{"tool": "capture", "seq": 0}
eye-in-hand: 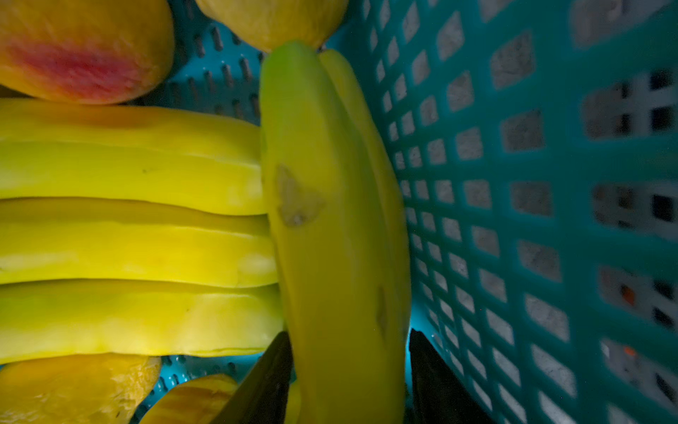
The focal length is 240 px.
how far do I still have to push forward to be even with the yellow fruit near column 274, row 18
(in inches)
about 1.1 inches
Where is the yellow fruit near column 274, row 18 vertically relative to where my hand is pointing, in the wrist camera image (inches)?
up by 4.1 inches
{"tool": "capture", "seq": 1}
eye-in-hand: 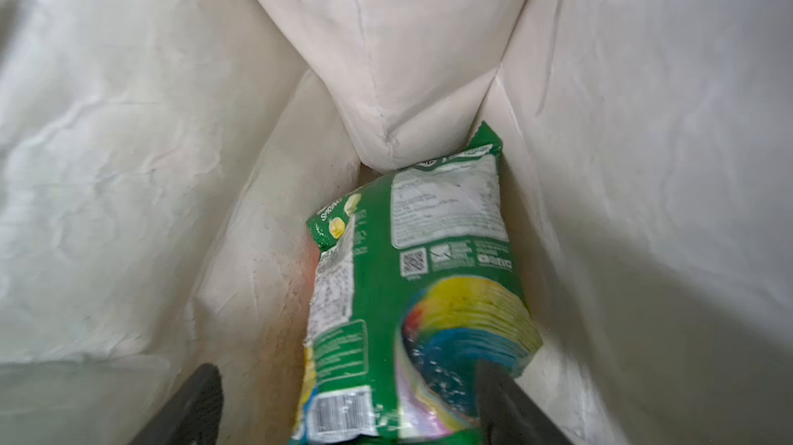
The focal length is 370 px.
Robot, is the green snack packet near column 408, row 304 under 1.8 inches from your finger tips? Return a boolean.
false
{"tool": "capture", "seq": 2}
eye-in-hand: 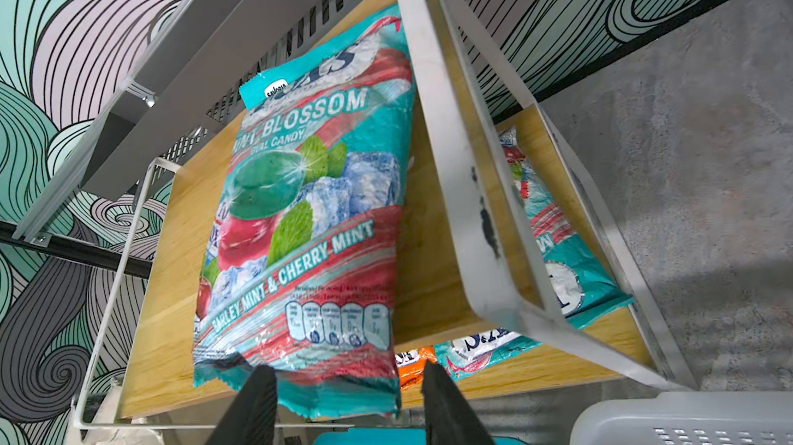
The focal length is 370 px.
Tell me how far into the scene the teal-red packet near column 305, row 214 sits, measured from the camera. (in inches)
about 5.4 inches
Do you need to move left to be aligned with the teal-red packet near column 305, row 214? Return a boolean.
true
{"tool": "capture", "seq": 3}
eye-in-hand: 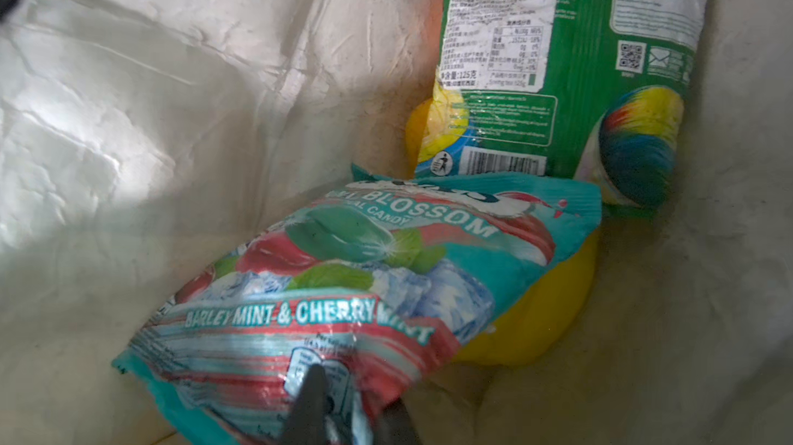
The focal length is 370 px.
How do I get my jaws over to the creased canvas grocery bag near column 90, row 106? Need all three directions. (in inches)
left by 3.3 inches, up by 2.0 inches and forward by 2.4 inches
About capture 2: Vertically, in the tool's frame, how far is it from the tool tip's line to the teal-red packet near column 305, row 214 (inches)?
up by 0.5 inches
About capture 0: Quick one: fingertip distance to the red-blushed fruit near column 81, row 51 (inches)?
about 4.8 inches
